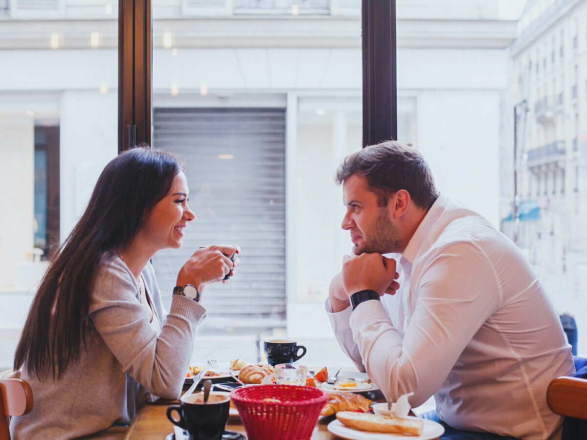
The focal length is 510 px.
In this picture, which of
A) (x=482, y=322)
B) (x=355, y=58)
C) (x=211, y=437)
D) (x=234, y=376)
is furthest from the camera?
(x=355, y=58)

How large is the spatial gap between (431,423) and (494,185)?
1.69 m

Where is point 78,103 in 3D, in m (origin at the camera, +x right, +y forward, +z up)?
(-1.07, 2.52, 0.58)

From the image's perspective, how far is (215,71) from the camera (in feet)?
8.78

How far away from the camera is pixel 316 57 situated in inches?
104

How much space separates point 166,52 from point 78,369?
5.38ft

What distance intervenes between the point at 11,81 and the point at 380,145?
218 centimetres

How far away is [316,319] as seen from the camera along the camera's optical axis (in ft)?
8.77

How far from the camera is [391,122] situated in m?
2.13

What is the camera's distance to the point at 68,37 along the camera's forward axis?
2596 millimetres

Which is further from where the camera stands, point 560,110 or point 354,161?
point 560,110

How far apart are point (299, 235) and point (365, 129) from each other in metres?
0.81

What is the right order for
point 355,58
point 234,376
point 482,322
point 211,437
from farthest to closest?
point 355,58 > point 234,376 > point 482,322 > point 211,437

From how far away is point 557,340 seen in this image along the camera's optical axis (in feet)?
4.43

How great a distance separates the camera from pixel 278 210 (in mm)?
2727

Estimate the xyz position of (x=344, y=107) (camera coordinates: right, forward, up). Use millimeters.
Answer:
(261, 2586, 574)

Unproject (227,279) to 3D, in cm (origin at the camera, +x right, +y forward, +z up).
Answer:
(-23, 175, -21)

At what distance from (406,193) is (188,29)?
156 cm

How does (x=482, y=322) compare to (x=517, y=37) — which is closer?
(x=482, y=322)

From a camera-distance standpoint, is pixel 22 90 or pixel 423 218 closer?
pixel 423 218

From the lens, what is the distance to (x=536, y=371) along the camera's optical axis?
1327 millimetres

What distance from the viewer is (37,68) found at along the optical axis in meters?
2.71

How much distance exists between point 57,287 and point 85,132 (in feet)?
4.18
